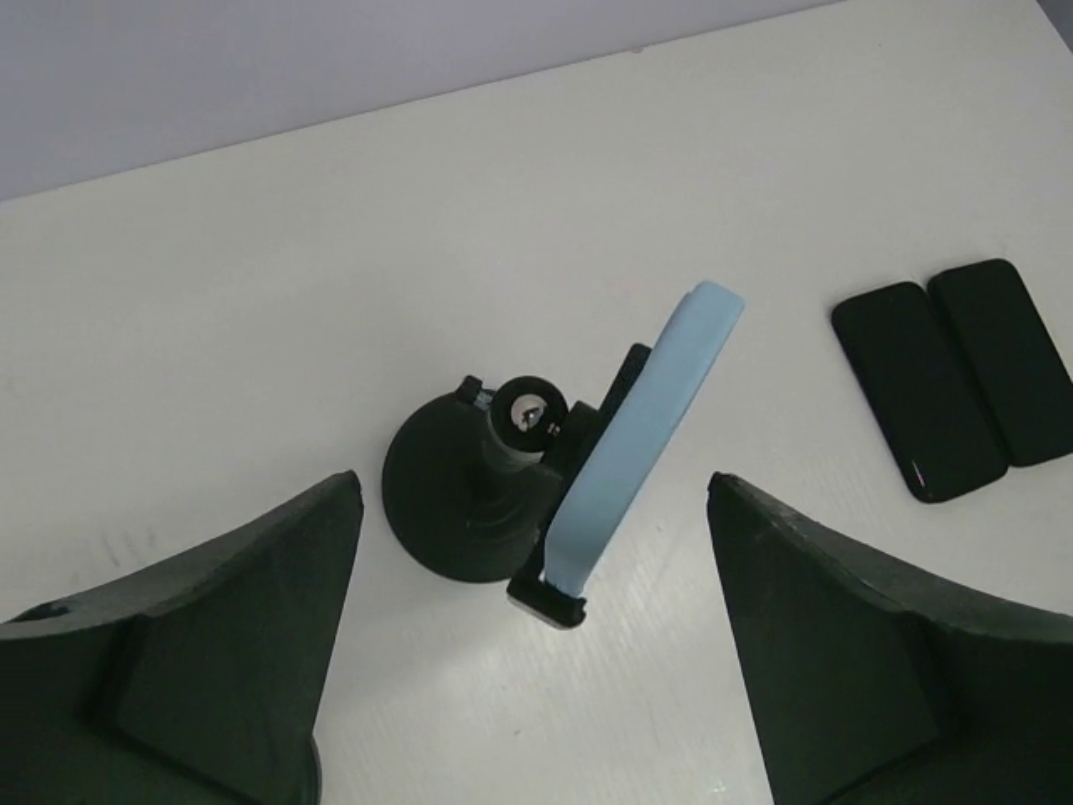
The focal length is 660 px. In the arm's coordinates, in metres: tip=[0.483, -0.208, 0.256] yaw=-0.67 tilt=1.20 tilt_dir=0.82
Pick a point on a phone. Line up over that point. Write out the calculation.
Phone: at (936, 428)
Spot straight below the gripper: (459, 565)
Offset right in the picture ≈ 0.319 m
Offset up in the picture ≈ 0.093 m
Picture right, in the arm's axes = (cos(yaw), sin(yaw)) = (cos(-0.67), sin(-0.67)) = (0.784, -0.621)
Picture up, in the arm's axes = (-sin(yaw), cos(yaw)) = (0.621, 0.784)
Move = offset right * picture right + offset up * picture up = 0.319 * (0.784, -0.621) + 0.093 * (0.621, 0.784) = (0.308, -0.125) m
Target = tip + move = (0.483, -0.208) + (0.308, -0.125) = (0.791, -0.333) m
Distance to move = sqrt(0.308^2 + (-0.125)^2) = 0.332 m
Lined up before moving (within 0.02 m)? 0.332 >= 0.02, so no
